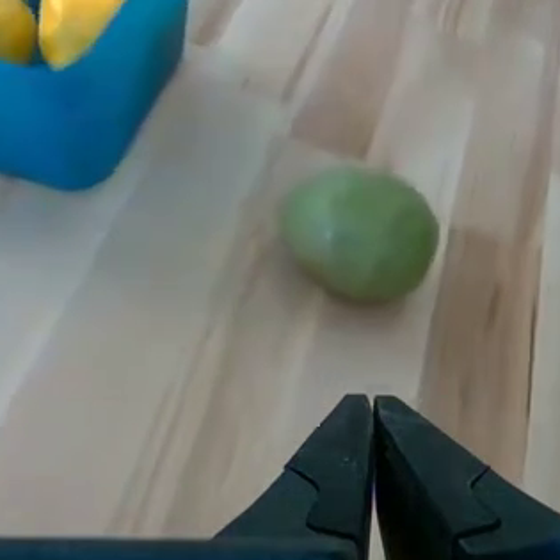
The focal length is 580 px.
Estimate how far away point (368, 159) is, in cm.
26.9
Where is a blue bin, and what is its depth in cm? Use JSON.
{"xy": [41, 123], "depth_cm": 19.7}
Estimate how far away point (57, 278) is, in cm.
21.7
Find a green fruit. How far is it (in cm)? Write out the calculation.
Pixel: (358, 219)
Endpoints: (281, 219), (435, 250)
Size in the image = √((435 - 281)² + (250 - 219)²) = 157 px
Physical size ≈ 5.7 cm
Depth = focal length · physical size / size in the image = 580 · 5.7 / 157 = 21.1 cm
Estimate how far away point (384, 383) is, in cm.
21.7
